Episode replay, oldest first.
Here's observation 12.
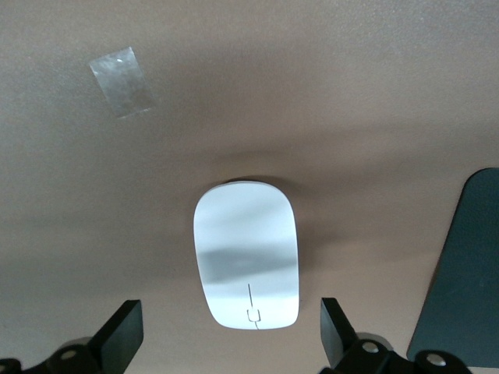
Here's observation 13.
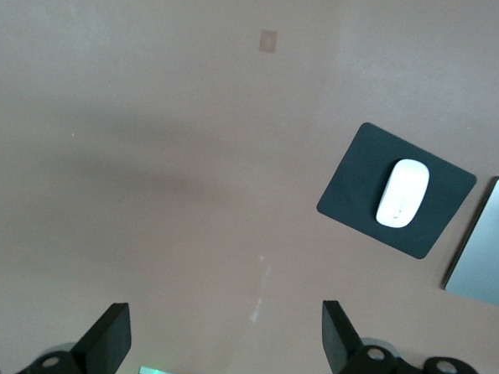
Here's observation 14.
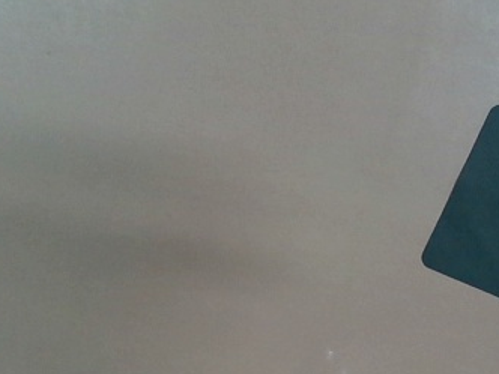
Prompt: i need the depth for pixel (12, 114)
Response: 56.7 cm

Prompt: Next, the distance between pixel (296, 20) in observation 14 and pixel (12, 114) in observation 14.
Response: 27.4 cm

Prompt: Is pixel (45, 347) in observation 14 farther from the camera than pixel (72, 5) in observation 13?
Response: yes

